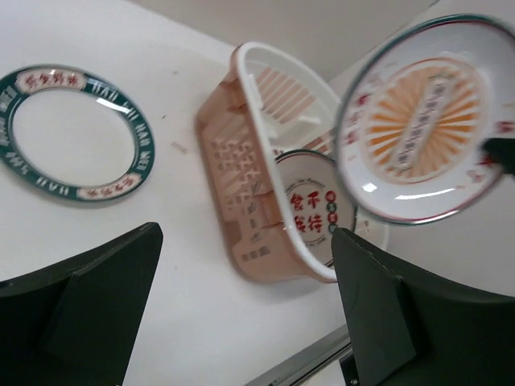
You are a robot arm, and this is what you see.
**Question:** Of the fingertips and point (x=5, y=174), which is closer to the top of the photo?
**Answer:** Point (x=5, y=174) is closer to the top edge than the fingertips.

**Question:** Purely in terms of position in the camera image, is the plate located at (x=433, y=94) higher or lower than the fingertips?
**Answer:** In the camera image, the plate located at (x=433, y=94) appears higher than the fingertips.

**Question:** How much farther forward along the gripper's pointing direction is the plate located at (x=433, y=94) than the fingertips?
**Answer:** Roughly 18.1 cm.

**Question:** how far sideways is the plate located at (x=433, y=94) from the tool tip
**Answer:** Probably 17.0 cm to the right.

